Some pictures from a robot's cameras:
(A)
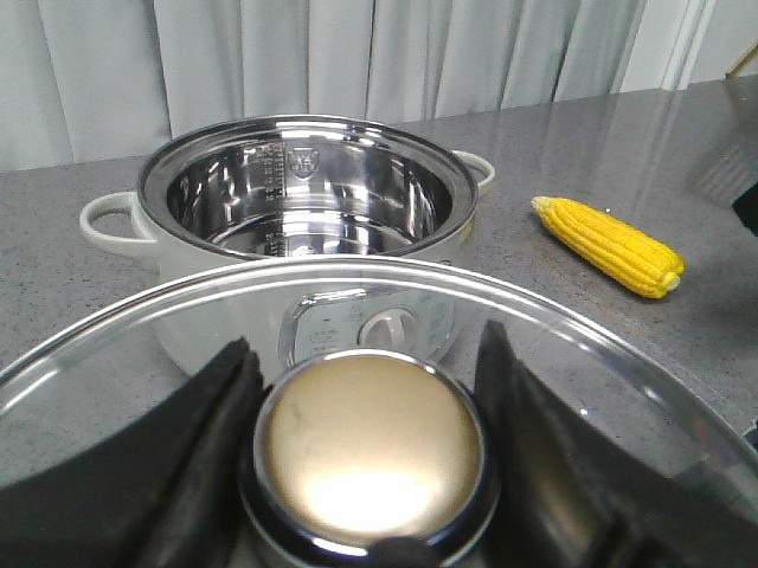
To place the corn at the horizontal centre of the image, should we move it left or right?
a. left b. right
a. left
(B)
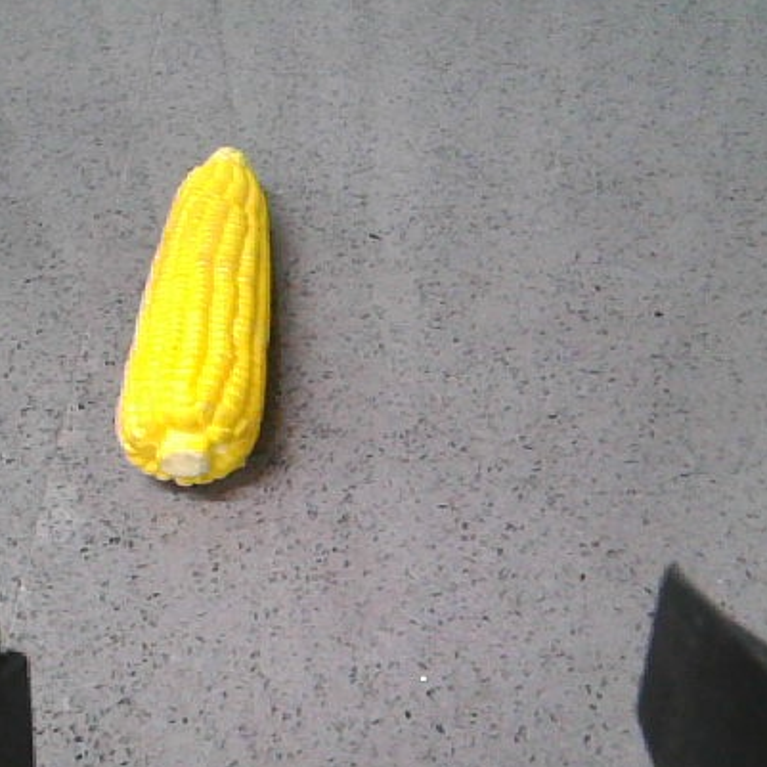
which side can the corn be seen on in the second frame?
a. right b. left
b. left
